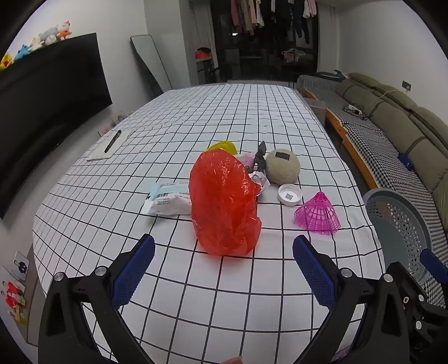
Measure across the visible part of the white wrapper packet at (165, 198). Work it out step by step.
Actual size ≈ 4.9 cm
Edge pixels: (165, 183), (166, 215)
Size in the image = √((166 - 165)² + (215 - 183)²) = 32 px
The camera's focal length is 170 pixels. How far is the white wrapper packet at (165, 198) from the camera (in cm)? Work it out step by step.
Depth = focal length × actual size / size in the image = 170 × 4.9 / 32 = 26.0 cm
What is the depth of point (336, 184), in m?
0.280
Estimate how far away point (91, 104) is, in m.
1.022
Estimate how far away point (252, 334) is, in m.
0.135
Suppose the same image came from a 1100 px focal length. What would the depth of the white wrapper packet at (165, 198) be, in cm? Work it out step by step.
Depth = focal length × actual size / size in the image = 1100 × 4.9 / 32 = 168.4 cm
